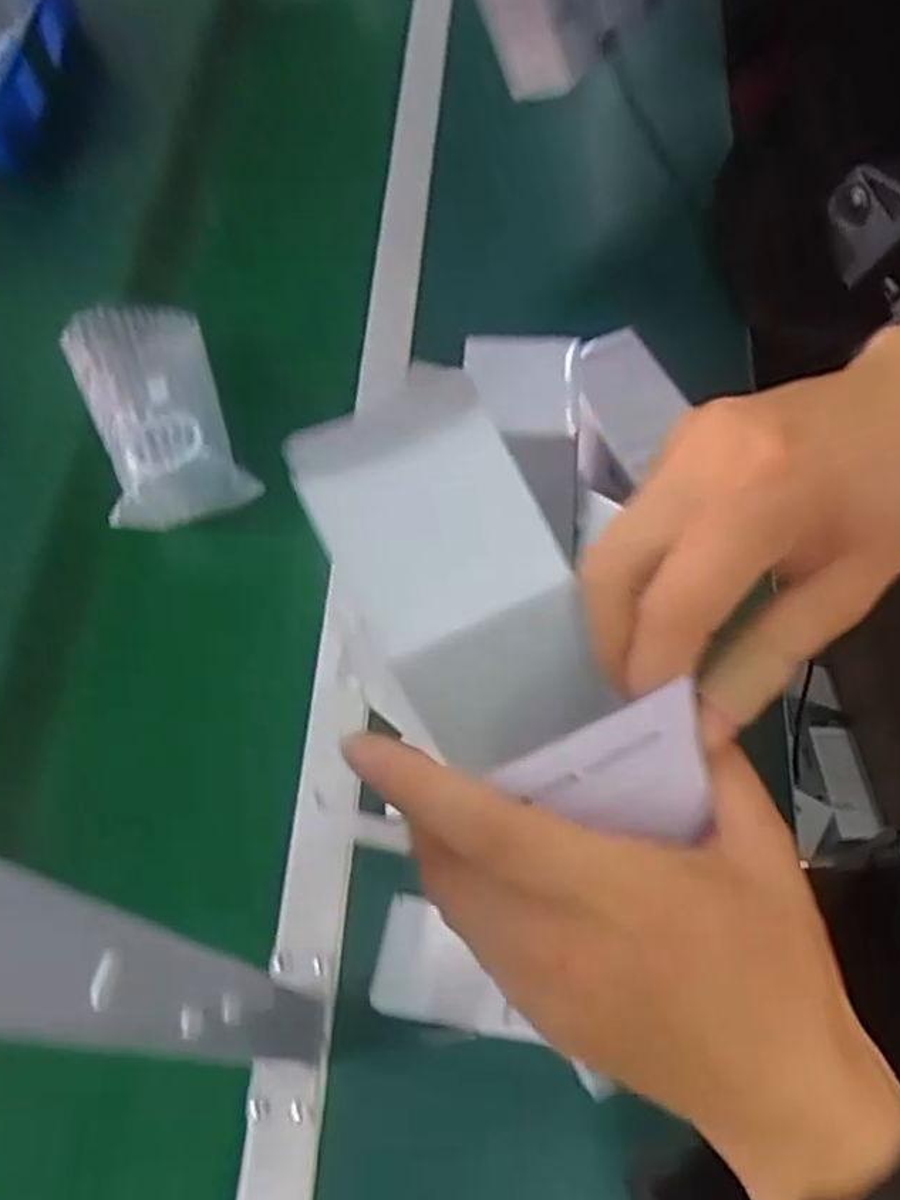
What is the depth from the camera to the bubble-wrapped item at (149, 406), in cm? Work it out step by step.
Opposite edges: (129, 305), (193, 524)
Actual span across the view ≈ 17.4 cm
Apparent span = √((193 - 129)² + (524 - 305)²) = 228 px
Focal length ≈ 880 px
Depth = focal length × actual span / apparent span = 880 × 17.4 / 228 = 67.2 cm
